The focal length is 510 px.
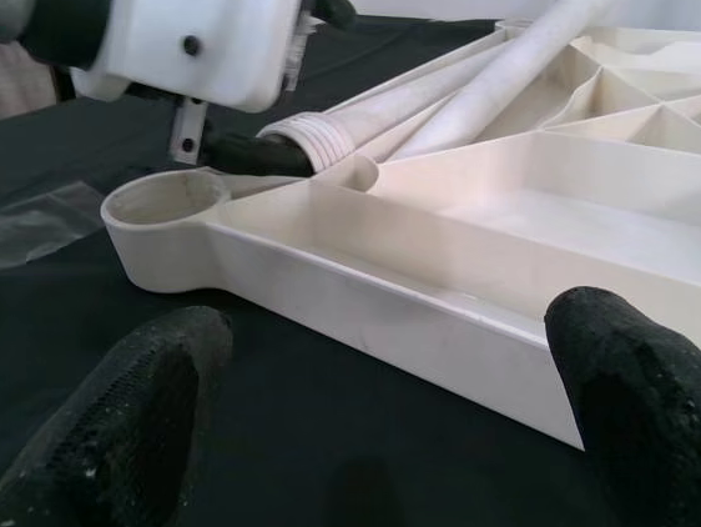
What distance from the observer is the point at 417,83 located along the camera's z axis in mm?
299

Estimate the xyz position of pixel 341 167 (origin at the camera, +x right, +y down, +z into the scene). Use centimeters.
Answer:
(-0.4, -4.4, 23.5)

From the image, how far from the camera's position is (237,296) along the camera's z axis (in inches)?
8.49

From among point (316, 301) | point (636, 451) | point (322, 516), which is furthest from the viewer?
point (316, 301)

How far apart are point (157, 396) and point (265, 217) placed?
0.160 meters

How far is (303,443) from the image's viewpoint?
15.2 centimetres

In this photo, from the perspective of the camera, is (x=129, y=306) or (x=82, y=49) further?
(x=129, y=306)

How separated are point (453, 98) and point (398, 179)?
8.5 centimetres

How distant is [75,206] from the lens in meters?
0.291

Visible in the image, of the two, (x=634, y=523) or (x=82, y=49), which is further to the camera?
(x=82, y=49)

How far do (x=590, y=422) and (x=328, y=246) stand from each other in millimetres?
169

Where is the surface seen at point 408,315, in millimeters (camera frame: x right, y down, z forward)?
(19, 17, 164)

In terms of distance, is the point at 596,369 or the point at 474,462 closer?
the point at 596,369

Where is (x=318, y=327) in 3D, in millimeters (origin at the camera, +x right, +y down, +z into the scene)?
(-12, 25, 194)

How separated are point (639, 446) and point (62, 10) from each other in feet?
0.548

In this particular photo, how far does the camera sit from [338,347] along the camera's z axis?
0.190 meters

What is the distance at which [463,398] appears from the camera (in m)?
0.168

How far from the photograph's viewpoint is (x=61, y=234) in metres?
0.267

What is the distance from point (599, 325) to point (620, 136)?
9.30 inches

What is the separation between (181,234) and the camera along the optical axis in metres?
0.203

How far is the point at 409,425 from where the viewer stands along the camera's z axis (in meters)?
0.159

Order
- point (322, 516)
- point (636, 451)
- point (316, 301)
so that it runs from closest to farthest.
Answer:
point (636, 451) → point (322, 516) → point (316, 301)

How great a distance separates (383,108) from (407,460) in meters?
0.183
